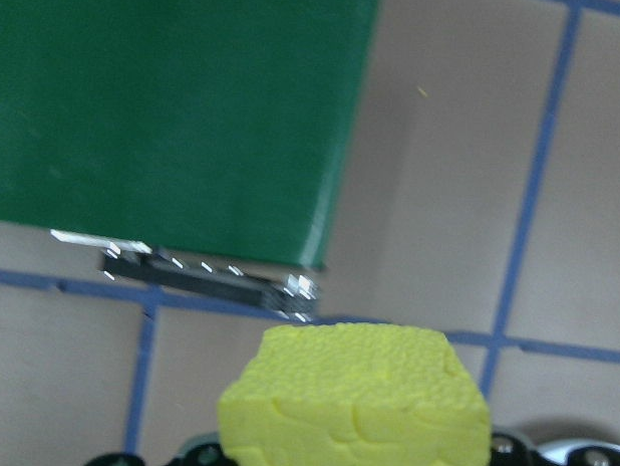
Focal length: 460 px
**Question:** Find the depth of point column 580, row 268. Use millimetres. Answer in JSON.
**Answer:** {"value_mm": 339}

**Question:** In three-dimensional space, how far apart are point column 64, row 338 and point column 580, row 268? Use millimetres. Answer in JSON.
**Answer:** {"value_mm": 366}

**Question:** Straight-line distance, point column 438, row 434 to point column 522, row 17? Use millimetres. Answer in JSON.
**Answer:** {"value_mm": 297}

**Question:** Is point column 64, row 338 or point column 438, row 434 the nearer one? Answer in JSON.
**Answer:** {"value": "point column 438, row 434"}

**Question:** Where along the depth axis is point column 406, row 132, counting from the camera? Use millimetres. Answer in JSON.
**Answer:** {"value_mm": 312}

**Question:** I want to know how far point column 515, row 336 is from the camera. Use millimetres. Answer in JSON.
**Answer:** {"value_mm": 342}

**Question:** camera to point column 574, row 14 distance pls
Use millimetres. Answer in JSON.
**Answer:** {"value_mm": 310}

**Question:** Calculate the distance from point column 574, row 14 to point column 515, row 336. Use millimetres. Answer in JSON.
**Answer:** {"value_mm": 229}

